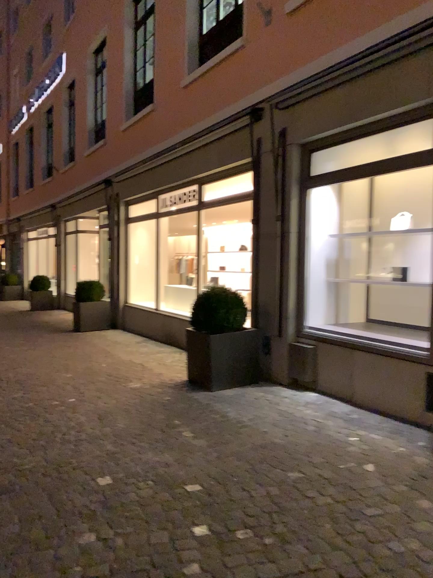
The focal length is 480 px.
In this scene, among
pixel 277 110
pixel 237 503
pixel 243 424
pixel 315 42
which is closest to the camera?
pixel 237 503

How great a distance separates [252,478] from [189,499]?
0.44 metres

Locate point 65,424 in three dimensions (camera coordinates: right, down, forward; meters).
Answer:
(-1.26, 1.19, 4.01)

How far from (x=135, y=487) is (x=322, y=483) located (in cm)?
110

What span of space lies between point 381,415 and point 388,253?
155cm

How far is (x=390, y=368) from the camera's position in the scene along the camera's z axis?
406cm

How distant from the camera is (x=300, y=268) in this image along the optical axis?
497cm

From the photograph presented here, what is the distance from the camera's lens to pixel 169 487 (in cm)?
282

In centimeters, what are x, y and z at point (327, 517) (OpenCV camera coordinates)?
(57, 119, 244)

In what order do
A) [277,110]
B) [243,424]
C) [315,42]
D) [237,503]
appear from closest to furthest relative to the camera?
[237,503], [243,424], [315,42], [277,110]

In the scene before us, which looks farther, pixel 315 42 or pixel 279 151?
pixel 279 151

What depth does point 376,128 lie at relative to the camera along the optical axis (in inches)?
161

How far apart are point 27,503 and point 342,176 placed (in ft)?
11.8

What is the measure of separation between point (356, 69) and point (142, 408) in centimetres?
351

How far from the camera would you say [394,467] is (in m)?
3.00

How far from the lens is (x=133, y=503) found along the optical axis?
8.68ft

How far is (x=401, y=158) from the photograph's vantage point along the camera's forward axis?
393 centimetres

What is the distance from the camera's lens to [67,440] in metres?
3.64

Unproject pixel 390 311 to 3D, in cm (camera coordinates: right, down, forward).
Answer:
(167, 28, 457)

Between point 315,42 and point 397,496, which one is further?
point 315,42

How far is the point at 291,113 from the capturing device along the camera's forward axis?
4.88 metres

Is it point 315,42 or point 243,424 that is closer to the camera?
point 243,424

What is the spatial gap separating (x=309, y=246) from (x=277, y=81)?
1.68m
